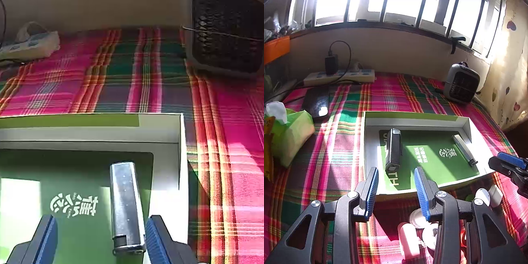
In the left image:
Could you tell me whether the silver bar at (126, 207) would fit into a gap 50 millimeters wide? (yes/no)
yes

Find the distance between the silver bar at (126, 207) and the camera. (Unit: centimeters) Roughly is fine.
18 centimeters

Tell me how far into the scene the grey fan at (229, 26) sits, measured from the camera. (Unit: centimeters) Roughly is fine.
24 centimeters

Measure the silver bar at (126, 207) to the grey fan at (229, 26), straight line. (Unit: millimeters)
245 millimeters

